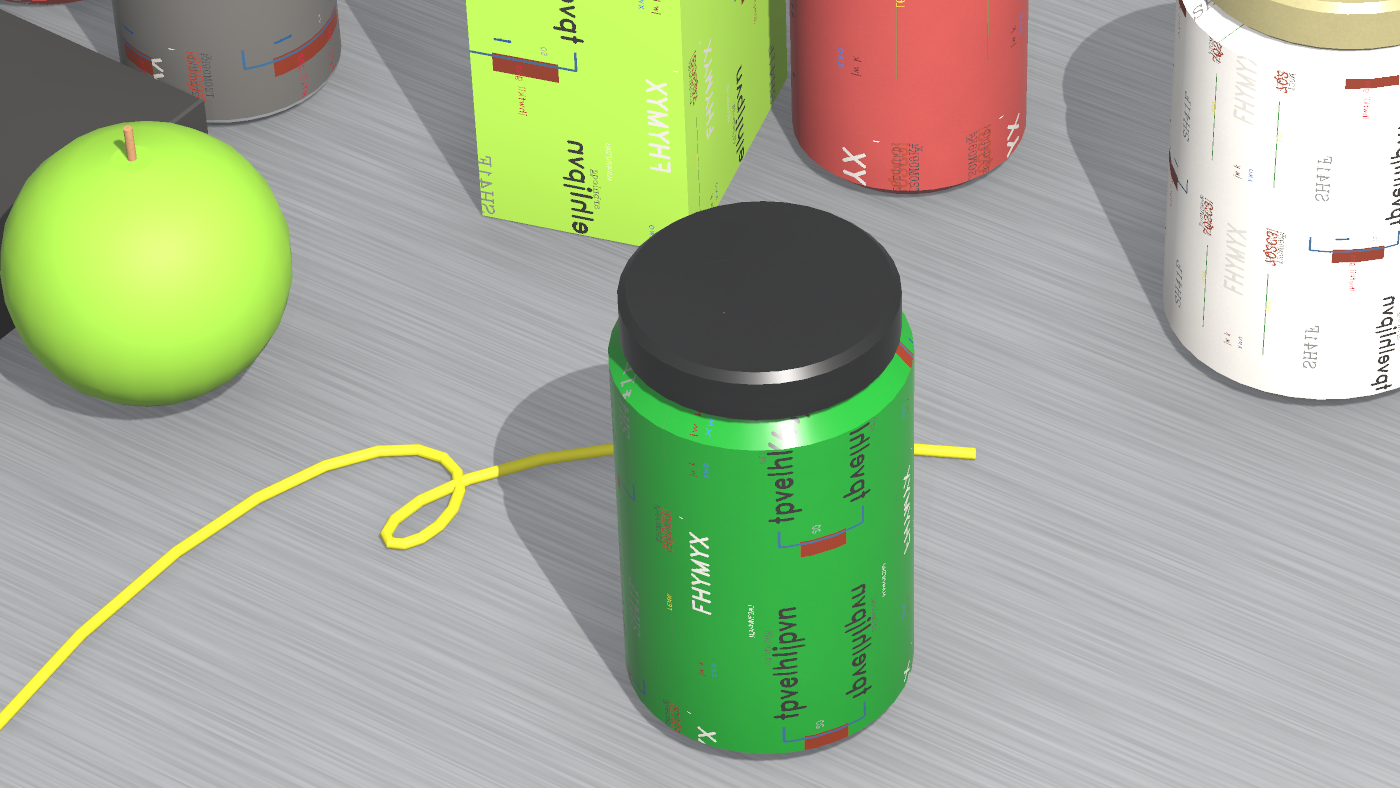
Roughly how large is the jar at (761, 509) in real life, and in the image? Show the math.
Real span ~ 13.9 cm
Edges: (761, 201), (761, 753)
Span in the image = 753 - 201 = 552 px
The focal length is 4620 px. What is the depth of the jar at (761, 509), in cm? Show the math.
Distance from the camera = focal length * real span / span in the image = 4620 * 13.9 / 552 = 116.3 cm
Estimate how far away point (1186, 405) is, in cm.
125.6
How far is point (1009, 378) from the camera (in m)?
1.267
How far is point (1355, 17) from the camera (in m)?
1.168
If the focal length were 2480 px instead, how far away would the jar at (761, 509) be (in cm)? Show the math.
Distance from the camera = focal length * real span / span in the image = 2480 * 13.9 / 552 = 62.4 cm
